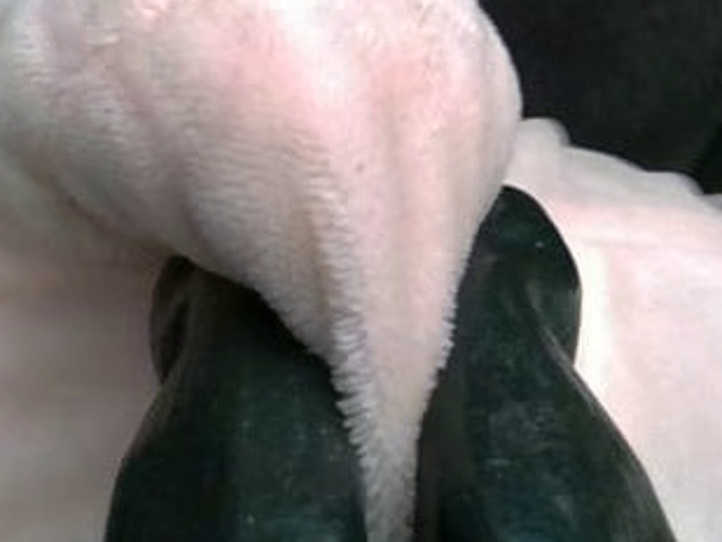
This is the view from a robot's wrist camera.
> From where this photo was taken, how far away is the spot at pixel (475,318)? Use cm. Just the number.
6.6
> How far apart, point to point, are the spot at pixel (517,379) and the pillow at (253,103)? Use cm. Just the number.
2.5
> Does the spot at pixel (45,388) or the spot at pixel (517,379) sit farther from the camera?
spot at pixel (45,388)
> I'd like to know how much farther the spot at pixel (571,3) is than the pillow at (253,103) from where the camera is. Use cm. Just the number.
22.7
> distance from camera to the spot at pixel (269,260)? Use cm. Just the number.
6.3
> How far off is the spot at pixel (323,26) from whoever took this picture? Use cm. Just the number.
6.6
